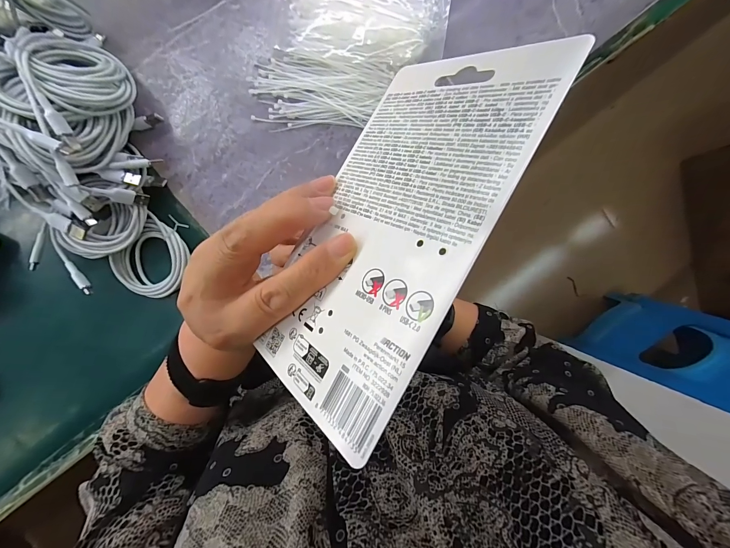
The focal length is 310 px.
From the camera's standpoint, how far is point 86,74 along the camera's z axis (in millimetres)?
289

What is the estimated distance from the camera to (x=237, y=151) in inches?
13.98

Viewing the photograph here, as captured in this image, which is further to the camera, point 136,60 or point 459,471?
point 136,60

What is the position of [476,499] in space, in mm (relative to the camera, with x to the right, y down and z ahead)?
(64, 128, 176)

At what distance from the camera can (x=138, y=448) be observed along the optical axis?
0.25m

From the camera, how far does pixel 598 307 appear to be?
1.23 metres

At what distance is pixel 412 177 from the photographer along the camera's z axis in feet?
0.47

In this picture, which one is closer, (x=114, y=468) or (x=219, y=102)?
(x=114, y=468)

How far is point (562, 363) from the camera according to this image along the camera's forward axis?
0.30 m

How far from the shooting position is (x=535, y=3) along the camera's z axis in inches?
14.56

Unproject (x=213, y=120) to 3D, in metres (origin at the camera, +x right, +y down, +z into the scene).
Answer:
(-0.172, -0.174, 0.350)

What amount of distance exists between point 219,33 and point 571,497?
0.51 metres

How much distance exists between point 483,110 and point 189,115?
34.6 cm

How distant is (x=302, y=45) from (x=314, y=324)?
1.108ft

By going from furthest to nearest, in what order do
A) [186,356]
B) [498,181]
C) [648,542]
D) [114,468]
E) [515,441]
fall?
[114,468]
[186,356]
[515,441]
[648,542]
[498,181]

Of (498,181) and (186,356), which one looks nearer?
(498,181)

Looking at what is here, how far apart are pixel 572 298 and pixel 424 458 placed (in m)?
1.36

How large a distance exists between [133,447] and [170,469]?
34mm

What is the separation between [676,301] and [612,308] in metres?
0.43

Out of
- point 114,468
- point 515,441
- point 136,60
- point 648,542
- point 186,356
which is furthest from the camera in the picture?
point 136,60

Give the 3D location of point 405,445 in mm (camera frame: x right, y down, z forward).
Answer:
(26, 112, 201)

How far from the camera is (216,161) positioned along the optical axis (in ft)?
1.16

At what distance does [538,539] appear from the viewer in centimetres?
15.6
